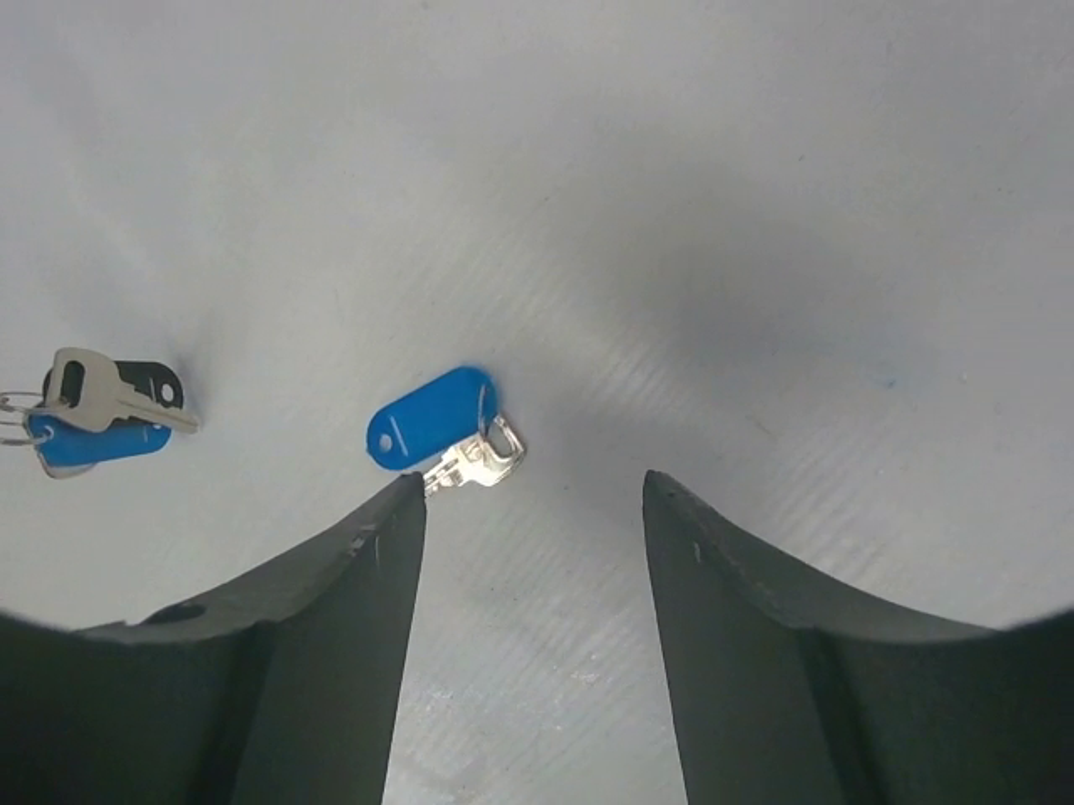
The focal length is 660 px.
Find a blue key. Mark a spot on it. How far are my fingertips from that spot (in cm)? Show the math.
Where the fingertips would meet: at (533, 488), depth ≈ 14.9 cm
Blue key: at (433, 418), depth ≈ 21.2 cm
Ahead = object depth − fingertip depth = 21.2 − 14.9 = 6.3 cm
Right of the fingertips ≈ -3.3 cm
Down from the fingertips ≈ -1.5 cm
Straight-line distance = √(ahead² + right² + down²) = √(6.3² + (-3.3)² + (-1.5)²) = 7.3 cm
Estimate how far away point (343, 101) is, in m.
0.221
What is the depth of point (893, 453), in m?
0.185
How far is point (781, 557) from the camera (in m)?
0.096
